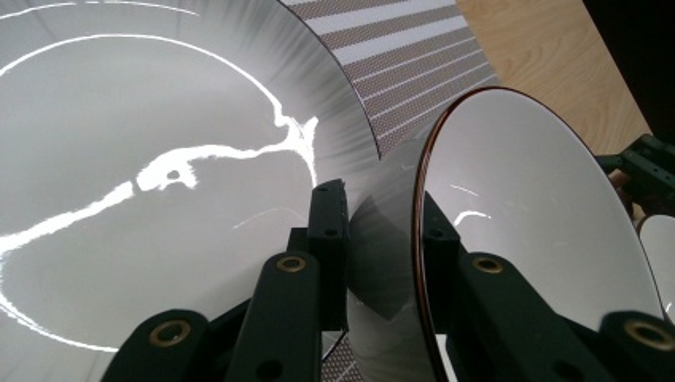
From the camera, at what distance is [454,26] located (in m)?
0.299

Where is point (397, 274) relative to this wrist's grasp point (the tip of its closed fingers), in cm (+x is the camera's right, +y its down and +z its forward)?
(0.3, 1.1, -3.8)

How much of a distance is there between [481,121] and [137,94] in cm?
14.6

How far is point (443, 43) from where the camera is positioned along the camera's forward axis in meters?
0.283

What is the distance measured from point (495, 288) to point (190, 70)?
153 millimetres

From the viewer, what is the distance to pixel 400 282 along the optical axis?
75 millimetres

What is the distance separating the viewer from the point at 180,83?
0.507 feet

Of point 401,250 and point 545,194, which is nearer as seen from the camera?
point 401,250

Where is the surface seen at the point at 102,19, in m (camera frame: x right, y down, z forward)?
(-0.094, -0.069, 0.137)

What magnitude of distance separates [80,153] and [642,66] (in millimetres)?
753

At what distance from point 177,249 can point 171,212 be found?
0.015 m

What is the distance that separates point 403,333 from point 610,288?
0.140 meters

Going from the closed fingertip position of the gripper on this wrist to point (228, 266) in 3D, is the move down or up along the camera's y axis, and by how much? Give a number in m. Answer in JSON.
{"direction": "down", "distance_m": 0.024}

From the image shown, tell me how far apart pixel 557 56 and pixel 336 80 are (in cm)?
36.3

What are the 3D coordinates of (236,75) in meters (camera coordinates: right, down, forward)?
(-0.049, -0.056, 0.167)

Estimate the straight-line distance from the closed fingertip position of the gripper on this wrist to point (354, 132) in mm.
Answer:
70

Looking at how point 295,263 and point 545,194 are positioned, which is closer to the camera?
point 295,263

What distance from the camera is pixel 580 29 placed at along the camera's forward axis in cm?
46.7

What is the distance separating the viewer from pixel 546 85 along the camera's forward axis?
36.6 cm

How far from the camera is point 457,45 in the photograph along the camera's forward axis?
0.294 metres

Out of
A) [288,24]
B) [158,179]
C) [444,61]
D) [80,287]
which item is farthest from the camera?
[444,61]

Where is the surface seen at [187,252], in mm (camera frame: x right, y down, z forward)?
(-61, 25, 140)

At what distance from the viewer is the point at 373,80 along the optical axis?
0.746 ft

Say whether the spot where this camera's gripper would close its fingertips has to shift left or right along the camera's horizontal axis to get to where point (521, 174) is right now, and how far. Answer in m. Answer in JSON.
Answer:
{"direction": "right", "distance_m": 0.079}

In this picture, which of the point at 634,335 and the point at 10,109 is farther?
the point at 10,109

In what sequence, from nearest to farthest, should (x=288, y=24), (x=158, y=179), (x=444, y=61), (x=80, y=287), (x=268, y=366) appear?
1. (x=268, y=366)
2. (x=80, y=287)
3. (x=158, y=179)
4. (x=288, y=24)
5. (x=444, y=61)

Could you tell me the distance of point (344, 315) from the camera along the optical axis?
8.4 centimetres
